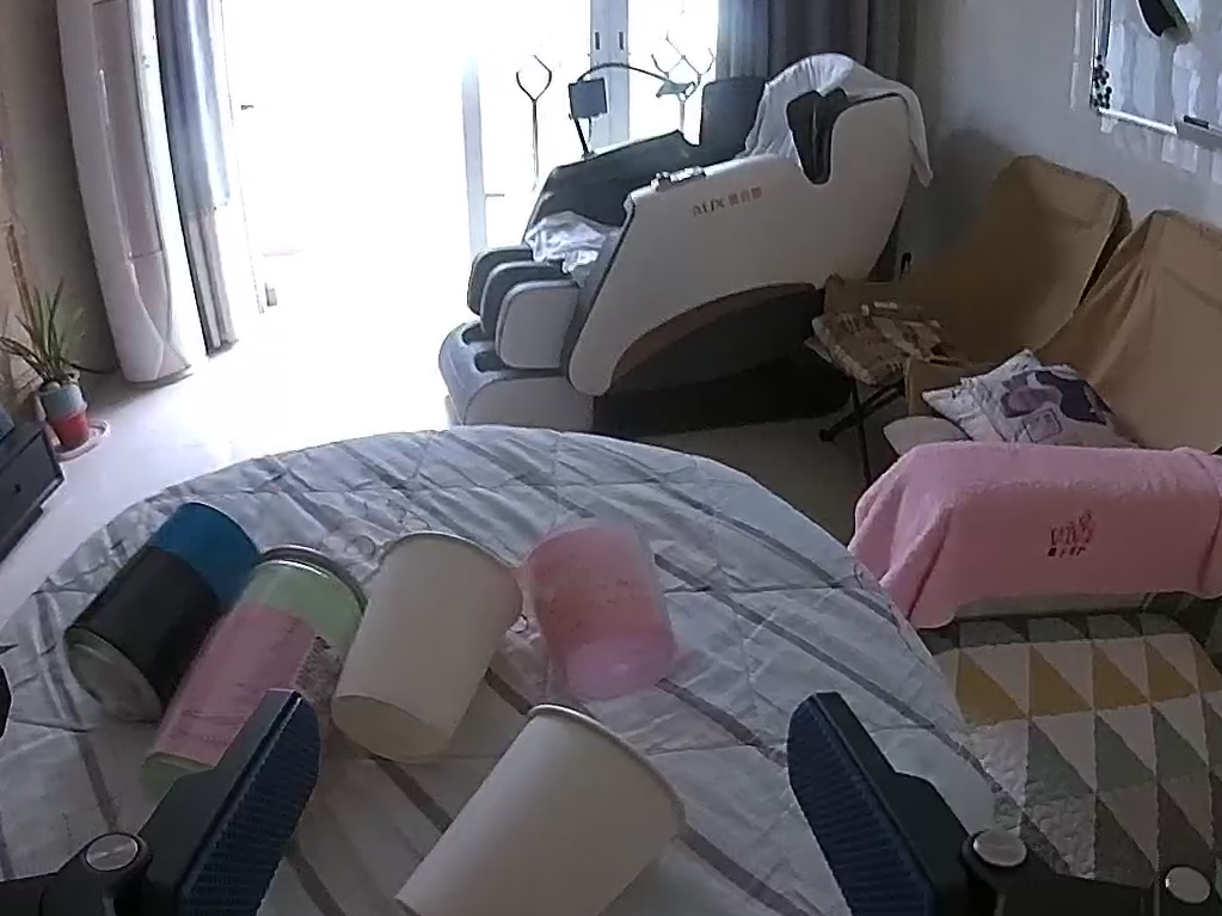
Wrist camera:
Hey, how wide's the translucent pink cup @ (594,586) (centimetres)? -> 5.9
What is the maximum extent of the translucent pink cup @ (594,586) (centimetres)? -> 8.3
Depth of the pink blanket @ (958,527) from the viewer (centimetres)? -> 73.6
